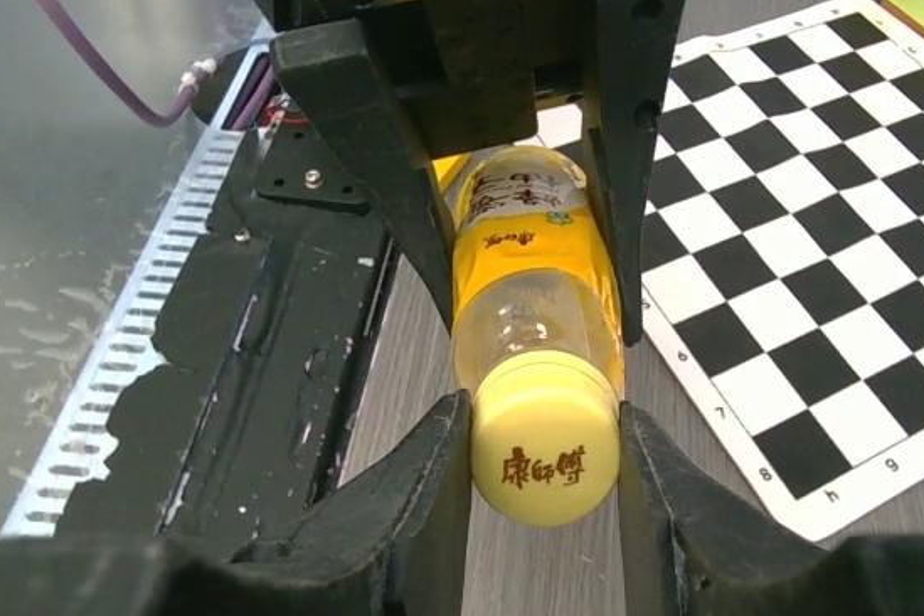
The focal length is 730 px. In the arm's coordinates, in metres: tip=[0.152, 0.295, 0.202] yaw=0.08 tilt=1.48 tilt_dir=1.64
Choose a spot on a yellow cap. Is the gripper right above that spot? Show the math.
Yellow cap: at (544, 401)
Going straight down, the gripper lands at: (546, 419)
Offset right in the picture ≈ -0.001 m
Offset up in the picture ≈ -0.005 m (as if seen from straight overhead; perspective puts the point's pixel above the landing spot)
Picture right, in the arm's axes = (cos(yaw), sin(yaw)) = (cos(0.08), sin(0.08)) = (0.997, 0.080)
Picture up, in the arm's axes = (-sin(yaw), cos(yaw)) = (-0.080, 0.997)
Move = offset right × picture right + offset up × picture up = -0.001 × (0.997, 0.080) + (-0.005) × (-0.080, 0.997) = (-0.001, -0.005) m
New position = tip + move = (0.152, 0.295) + (-0.001, -0.005) = (0.151, 0.290) m
Distance to move = √((-0.001)² + (-0.005)²) = 0.005 m
Lined up (within 0.02 m)? 0.005 < 0.02, so yes
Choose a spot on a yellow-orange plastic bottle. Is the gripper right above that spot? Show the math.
Yellow-orange plastic bottle: at (539, 355)
Going straight down, the gripper lands at: (546, 419)
Offset right in the picture ≈ -0.002 m
Offset up in the picture ≈ 0.008 m
Picture right, in the arm's axes = (cos(yaw), sin(yaw)) = (cos(0.08), sin(0.08)) = (0.997, 0.080)
Picture up, in the arm's axes = (-sin(yaw), cos(yaw)) = (-0.080, 0.997)
Move = offset right × picture right + offset up × picture up = -0.002 × (0.997, 0.080) + 0.008 × (-0.080, 0.997) = (-0.003, 0.008) m
New position = tip + move = (0.152, 0.295) + (-0.003, 0.008) = (0.149, 0.303) m
Distance to move = √((-0.003)² + 0.008²) = 0.009 m
Lined up (within 0.02 m)? 0.009 < 0.02, so yes
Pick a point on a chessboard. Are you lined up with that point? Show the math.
Chessboard: at (906, 276)
Going straight down, the gripper lands at: (546, 419)
Offset right in the picture ≈ 0.220 m
Offset up in the picture ≈ 0.197 m
Picture right, in the arm's axes = (cos(yaw), sin(yaw)) = (cos(0.08), sin(0.08)) = (0.997, 0.080)
Picture up, in the arm's axes = (-sin(yaw), cos(yaw)) = (-0.080, 0.997)
Move = offset right × picture right + offset up × picture up = 0.220 × (0.997, 0.080) + 0.197 × (-0.080, 0.997) = (0.204, 0.214) m
New position = tip + move = (0.152, 0.295) + (0.204, 0.214) = (0.356, 0.509) m
Distance to move = √(0.204² + 0.214²) = 0.296 m
Lined up (within 0.02 m)? 0.296 ≥ 0.02, so no
